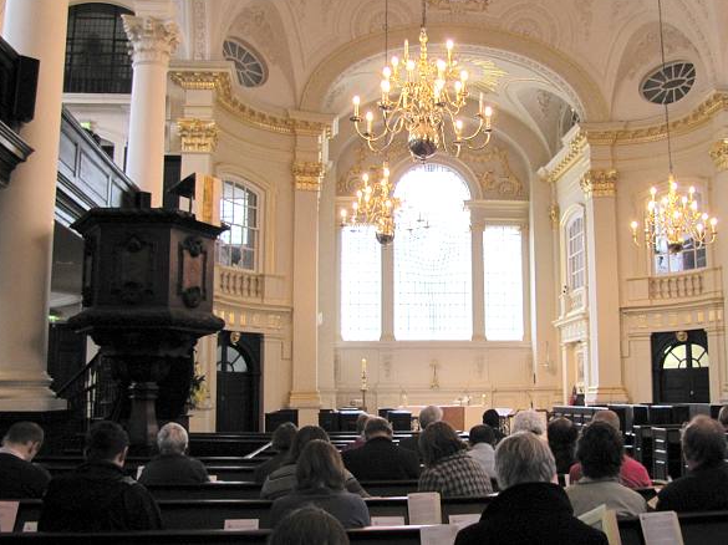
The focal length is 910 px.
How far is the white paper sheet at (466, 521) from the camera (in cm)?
453.5
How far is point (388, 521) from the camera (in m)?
4.684
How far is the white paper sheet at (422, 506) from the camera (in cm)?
446.1
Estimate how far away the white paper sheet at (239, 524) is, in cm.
456.6
